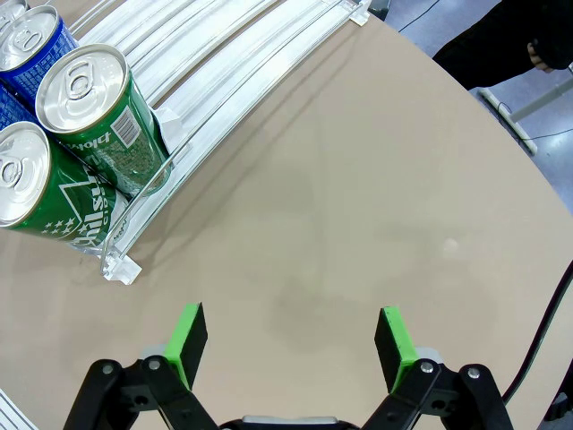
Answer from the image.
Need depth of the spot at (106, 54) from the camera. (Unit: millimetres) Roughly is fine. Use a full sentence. In this image, the depth of the spot at (106, 54) is roughly 128 mm.
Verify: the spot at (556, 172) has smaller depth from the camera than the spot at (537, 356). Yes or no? no
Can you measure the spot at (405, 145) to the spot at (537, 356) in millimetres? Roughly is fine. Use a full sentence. The direct distance between the spot at (405, 145) and the spot at (537, 356) works out to 313 mm.
